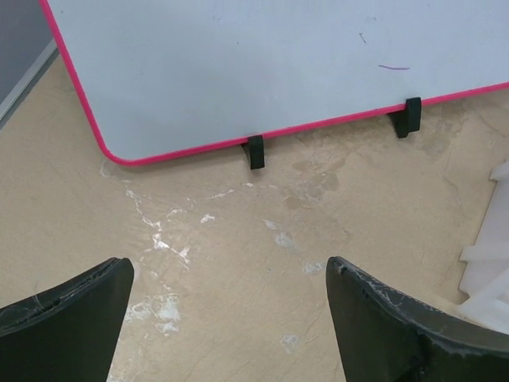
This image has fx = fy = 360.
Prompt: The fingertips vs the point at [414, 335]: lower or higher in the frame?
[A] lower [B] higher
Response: B

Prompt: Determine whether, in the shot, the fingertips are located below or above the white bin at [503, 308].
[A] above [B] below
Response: A

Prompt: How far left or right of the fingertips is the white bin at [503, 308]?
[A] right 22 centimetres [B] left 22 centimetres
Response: A

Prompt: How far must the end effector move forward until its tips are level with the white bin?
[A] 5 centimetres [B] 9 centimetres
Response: A

